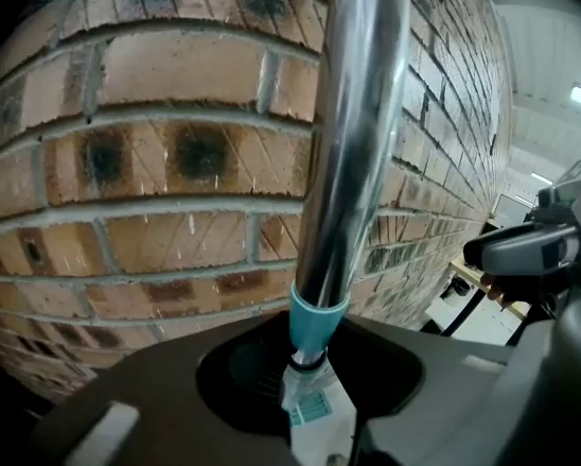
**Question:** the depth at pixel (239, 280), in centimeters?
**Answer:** 15.2 centimeters

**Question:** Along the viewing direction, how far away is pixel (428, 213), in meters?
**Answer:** 0.261 meters

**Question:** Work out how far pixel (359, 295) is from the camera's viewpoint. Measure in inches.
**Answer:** 11.0 inches

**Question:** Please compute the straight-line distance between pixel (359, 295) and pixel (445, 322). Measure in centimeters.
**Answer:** 188.1 centimeters

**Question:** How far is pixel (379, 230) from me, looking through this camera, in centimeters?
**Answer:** 20.7 centimeters

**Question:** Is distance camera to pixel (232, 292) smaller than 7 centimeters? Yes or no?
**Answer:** no

